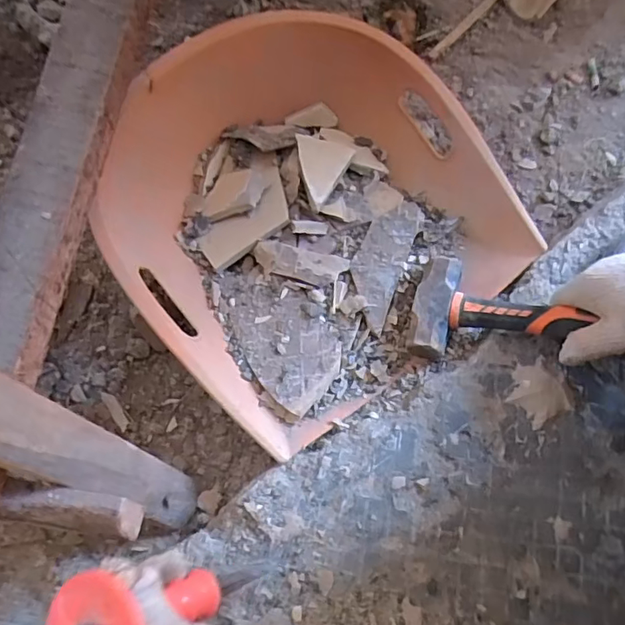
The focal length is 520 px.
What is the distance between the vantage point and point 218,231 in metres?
0.625

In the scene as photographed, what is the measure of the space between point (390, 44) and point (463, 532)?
53.7cm

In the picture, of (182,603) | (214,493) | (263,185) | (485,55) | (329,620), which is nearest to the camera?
(182,603)

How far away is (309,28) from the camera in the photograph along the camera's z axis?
607 mm

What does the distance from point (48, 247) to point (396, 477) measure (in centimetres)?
36.3

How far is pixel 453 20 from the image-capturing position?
2.568 ft

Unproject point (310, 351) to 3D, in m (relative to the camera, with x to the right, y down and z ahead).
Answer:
(-0.002, 0.041, 0.545)

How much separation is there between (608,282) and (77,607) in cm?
46.0

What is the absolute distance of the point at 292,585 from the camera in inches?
18.18

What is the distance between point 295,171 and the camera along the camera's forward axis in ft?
2.069

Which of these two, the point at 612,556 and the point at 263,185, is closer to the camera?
the point at 612,556

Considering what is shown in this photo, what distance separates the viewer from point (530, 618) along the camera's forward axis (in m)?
0.445

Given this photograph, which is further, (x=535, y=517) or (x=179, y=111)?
(x=179, y=111)

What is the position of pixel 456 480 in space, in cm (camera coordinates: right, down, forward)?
(13.9, 16.1, 48.1)

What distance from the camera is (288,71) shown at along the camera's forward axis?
2.124 feet

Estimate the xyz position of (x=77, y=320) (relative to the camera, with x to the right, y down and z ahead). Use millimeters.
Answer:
(-292, 10, 663)

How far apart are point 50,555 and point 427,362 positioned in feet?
1.510

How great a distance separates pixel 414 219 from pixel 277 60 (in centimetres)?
25.2

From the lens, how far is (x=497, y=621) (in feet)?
1.464

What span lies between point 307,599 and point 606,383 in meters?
0.356

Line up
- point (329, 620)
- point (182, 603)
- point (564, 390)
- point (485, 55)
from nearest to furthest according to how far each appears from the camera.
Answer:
point (182, 603)
point (329, 620)
point (564, 390)
point (485, 55)

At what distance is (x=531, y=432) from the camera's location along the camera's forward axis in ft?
1.610

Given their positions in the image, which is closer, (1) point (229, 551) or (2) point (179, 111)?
(1) point (229, 551)
